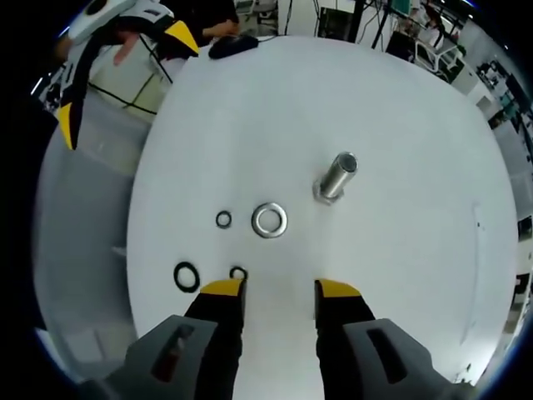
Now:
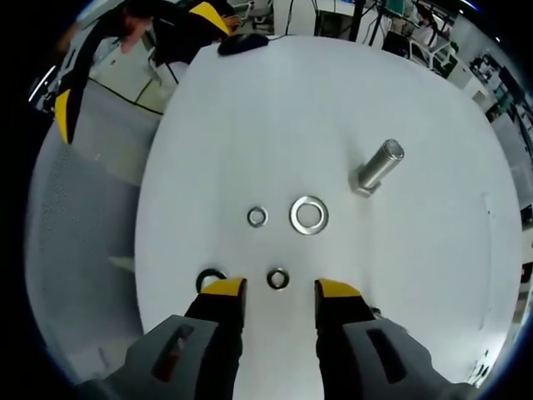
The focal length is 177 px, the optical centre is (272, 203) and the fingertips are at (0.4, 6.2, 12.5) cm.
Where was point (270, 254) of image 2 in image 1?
[233, 254]
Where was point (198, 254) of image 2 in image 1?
[175, 248]
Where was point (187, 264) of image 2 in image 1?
[167, 257]
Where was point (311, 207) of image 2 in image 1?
[273, 213]
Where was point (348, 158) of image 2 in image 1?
[315, 167]
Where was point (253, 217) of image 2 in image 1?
[221, 220]
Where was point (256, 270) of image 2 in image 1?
[221, 266]
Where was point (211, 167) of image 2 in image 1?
[190, 172]
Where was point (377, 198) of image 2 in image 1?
[339, 206]
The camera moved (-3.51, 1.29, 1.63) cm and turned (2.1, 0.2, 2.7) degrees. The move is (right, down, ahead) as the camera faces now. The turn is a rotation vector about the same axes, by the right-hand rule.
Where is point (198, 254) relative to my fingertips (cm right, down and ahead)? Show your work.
Same point in image 1: (175, 248)
Lens distortion: too large to triangulate
Depth by eye ≈ 15.2 cm
Right of the camera ≈ -7.0 cm
Down from the camera ≈ 4.8 cm
From the fingertips = (right, down, depth) − fingertips = (-7.0, 4.8, 15.2) − (0.4, 6.2, 12.5) = (-7.4, -1.4, 2.7) cm
Would the fingertips close on that exact spot? no
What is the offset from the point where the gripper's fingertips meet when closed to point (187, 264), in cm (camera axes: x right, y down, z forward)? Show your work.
Same point in image 1: (167, 257)
Lens distortion: too large to triangulate
Depth by eye ≈ 14.9 cm
Right of the camera ≈ -8.2 cm
Down from the camera ≈ 5.9 cm
From the fingertips = (right, down, depth) − fingertips = (-8.2, 5.9, 14.9) − (0.4, 6.2, 12.5) = (-8.6, -0.3, 2.4) cm
Would the fingertips close on that exact spot? no
